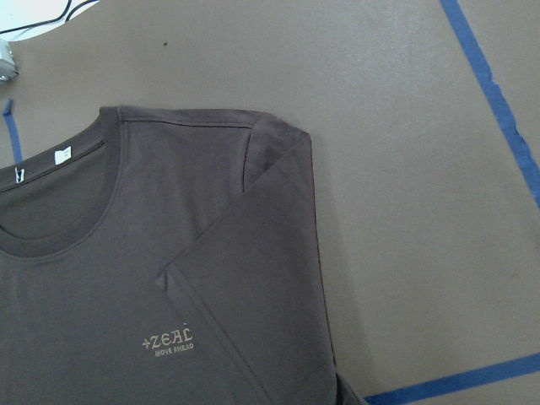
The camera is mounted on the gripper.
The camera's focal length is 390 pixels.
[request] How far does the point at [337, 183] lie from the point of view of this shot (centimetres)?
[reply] 28.6cm
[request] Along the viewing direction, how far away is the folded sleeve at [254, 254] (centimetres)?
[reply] 29.7cm
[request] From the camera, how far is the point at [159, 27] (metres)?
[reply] 0.353m
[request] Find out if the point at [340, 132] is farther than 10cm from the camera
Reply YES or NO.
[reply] YES
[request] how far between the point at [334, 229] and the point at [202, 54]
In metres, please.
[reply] 0.188m
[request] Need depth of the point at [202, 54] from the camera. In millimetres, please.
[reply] 336mm
